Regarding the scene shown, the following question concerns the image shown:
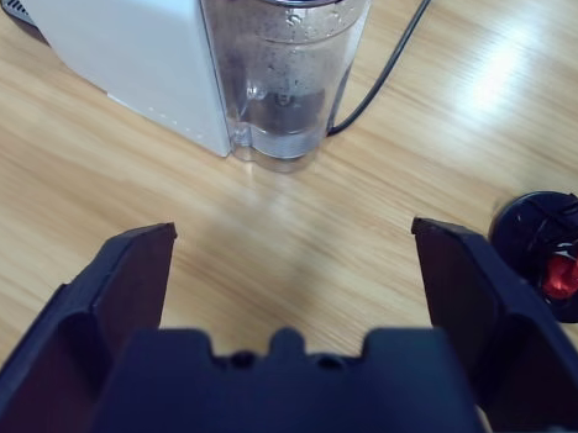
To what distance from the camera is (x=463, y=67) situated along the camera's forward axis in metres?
0.367

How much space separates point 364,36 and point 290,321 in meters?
0.284

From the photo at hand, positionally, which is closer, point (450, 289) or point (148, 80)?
point (450, 289)

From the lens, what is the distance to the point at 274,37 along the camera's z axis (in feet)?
0.601

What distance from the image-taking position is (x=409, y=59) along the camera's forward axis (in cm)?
36.7

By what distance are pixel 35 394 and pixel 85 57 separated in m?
0.300

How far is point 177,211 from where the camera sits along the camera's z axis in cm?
30.2

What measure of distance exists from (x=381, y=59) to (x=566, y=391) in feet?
1.170

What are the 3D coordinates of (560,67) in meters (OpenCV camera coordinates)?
(0.269, -0.148, 0.373)

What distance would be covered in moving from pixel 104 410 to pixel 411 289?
275mm

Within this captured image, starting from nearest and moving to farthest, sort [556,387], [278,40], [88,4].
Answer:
1. [556,387]
2. [278,40]
3. [88,4]

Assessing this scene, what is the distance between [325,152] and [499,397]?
269 mm

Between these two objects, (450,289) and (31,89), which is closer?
(450,289)

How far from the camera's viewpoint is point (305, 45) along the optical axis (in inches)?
7.41

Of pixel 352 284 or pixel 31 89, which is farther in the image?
pixel 31 89

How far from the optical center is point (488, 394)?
8.1cm

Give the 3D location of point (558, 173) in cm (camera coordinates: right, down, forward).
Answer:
(24.2, -3.9, 33.3)

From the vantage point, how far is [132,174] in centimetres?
31.2

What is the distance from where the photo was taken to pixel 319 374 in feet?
0.167

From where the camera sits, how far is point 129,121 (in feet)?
1.079

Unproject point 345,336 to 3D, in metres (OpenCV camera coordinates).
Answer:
(0.043, 0.092, 0.275)

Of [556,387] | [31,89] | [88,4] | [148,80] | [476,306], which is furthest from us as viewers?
[31,89]

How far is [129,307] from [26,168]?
0.293 meters
